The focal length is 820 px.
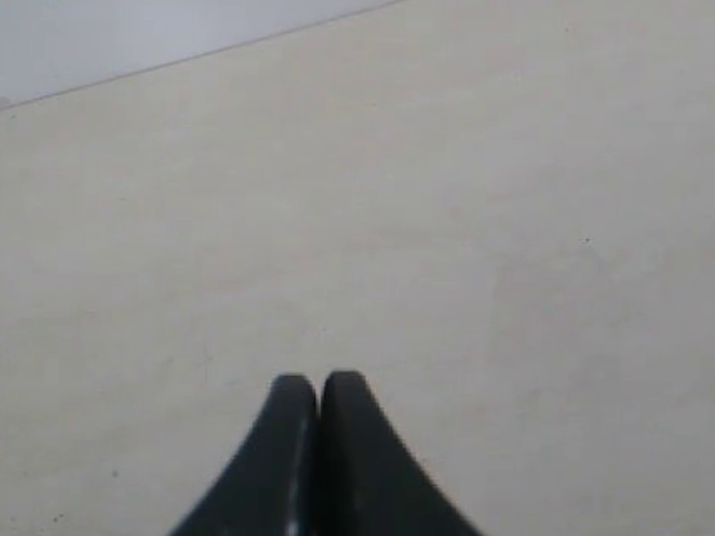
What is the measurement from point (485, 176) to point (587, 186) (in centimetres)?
6.5

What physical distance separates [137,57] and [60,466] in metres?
0.339

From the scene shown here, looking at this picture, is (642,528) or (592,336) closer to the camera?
(642,528)

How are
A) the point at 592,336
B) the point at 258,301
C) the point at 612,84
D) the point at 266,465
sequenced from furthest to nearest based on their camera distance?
the point at 612,84, the point at 258,301, the point at 592,336, the point at 266,465

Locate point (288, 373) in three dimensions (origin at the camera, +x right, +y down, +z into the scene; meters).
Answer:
(-0.043, 0.064, 0.509)

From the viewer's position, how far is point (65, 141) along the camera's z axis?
2.120 ft

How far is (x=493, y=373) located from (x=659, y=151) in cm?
19.3

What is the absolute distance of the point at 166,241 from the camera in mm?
568

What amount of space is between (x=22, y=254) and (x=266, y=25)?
0.864 feet

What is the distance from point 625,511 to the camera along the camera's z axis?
16.53 inches

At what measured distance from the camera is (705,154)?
1.752 feet

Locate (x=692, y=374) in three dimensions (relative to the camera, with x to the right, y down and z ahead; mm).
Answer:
(177, 56, 454)

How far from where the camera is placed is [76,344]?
53.1 cm

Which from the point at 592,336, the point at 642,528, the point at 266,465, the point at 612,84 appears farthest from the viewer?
the point at 612,84

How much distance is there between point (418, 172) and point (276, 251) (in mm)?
112

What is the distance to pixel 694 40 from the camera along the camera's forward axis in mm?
593

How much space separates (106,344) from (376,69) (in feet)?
0.949

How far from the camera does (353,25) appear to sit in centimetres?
66.8

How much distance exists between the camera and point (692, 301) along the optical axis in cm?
47.7

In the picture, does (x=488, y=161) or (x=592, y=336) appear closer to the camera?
(x=592, y=336)

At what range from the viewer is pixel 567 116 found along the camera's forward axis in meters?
0.572

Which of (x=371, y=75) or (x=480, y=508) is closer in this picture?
(x=480, y=508)

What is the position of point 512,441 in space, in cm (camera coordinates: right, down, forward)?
(8.1, 9.1, 44.8)
